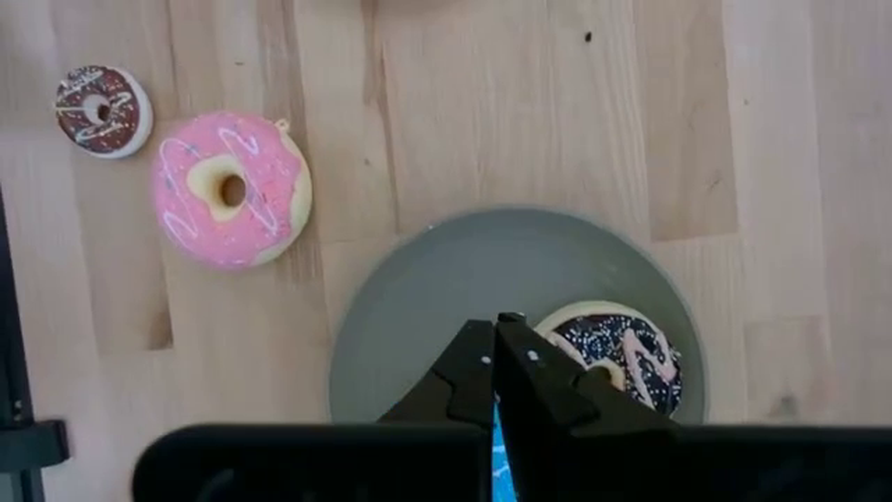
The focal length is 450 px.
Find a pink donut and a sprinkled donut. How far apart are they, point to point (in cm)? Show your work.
Pink donut: at (230, 173), depth ~ 23.9 cm
Sprinkled donut: at (103, 106), depth ~ 24.5 cm
Offset across the image ~ 8.2 cm
Depth offset = 24.5 - 23.9 = 0.6 cm
Total distance = sqrt(offset across the image**2 + depth offset**2) = sqrt(8.2**2 + 0.6**2) = 8.2 cm
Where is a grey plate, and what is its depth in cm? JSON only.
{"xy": [519, 260], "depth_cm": 24.7}
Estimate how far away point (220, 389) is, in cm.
26.2
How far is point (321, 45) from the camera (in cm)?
24.9
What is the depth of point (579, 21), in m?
0.243
